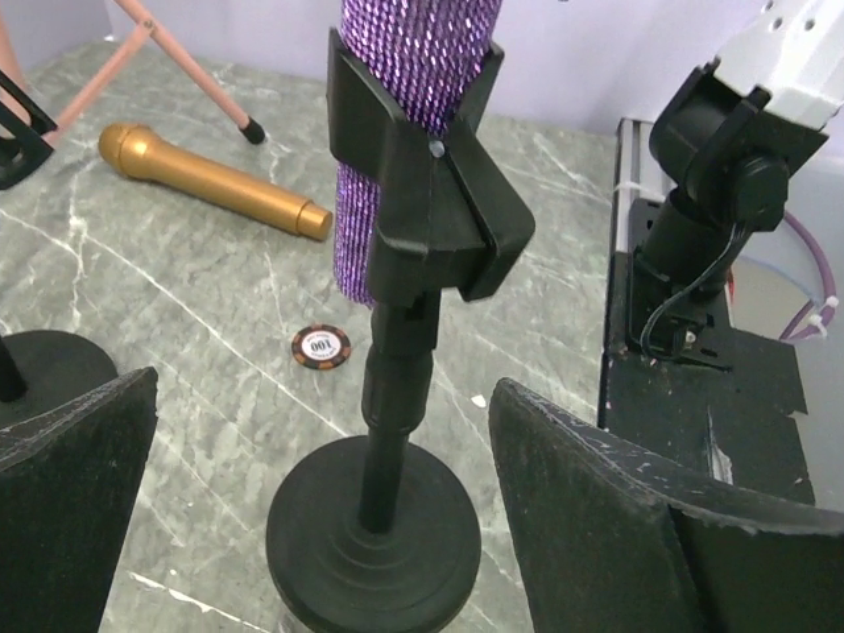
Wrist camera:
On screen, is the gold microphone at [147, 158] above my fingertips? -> Yes.
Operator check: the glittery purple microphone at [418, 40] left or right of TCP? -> From what I can see, right.
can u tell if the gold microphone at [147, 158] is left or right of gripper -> Pretty sure it's left.
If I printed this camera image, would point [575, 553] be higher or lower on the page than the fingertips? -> Point [575, 553] is lower in the camera image.
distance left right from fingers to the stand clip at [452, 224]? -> Roughly 32mm to the right for the stand clip at [452, 224].
